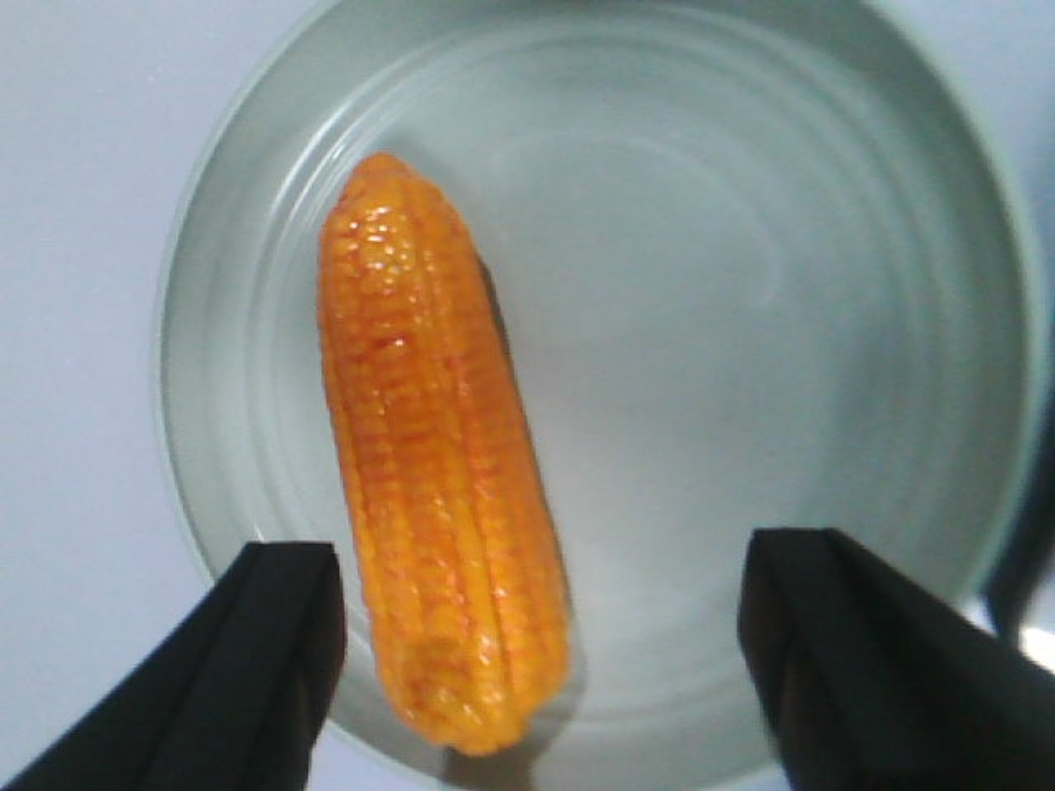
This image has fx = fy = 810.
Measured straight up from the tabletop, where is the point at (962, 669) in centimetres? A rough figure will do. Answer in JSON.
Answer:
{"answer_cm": 11}
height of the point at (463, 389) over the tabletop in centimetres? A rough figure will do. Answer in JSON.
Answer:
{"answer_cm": 4}
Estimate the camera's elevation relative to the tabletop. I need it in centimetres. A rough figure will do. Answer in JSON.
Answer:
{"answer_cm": 20}
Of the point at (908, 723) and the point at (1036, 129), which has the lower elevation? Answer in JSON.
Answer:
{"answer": "point at (1036, 129)"}
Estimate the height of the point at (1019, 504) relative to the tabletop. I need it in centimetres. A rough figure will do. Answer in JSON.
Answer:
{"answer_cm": 3}
